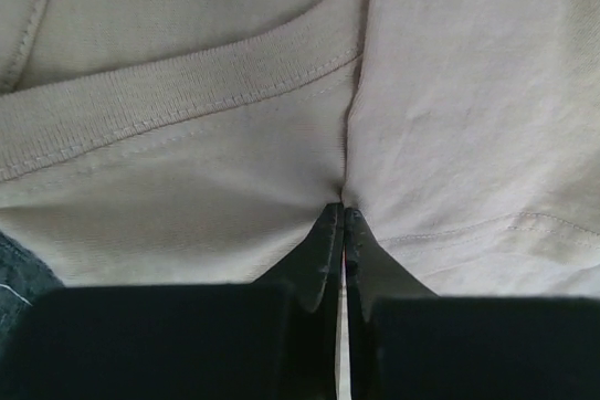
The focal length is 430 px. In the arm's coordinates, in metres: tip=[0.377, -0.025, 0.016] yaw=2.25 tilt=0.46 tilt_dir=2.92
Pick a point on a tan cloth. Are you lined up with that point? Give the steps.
Tan cloth: pixel (524, 114)
Where the gripper would land: (344, 217)
Gap right in the picture ≈ 0.065 m
Gap up in the picture ≈ 0.031 m
Picture right, in the arm's axes = (cos(yaw), sin(yaw)) = (cos(2.25), sin(2.25)) = (-0.628, 0.778)
Picture up, in the arm's axes = (-sin(yaw), cos(yaw)) = (-0.778, -0.628)
Move = gap right × picture right + gap up × picture up = 0.065 × (-0.628, 0.778) + 0.031 × (-0.778, -0.628) = (-0.065, 0.031) m
Goal = tip + move = (0.377, -0.025) + (-0.065, 0.031) = (0.312, 0.006) m
Distance to move = √((-0.065)² + 0.031²) = 0.072 m
Lined up (within 0.02 m)? 0.072 ≥ 0.02, so no
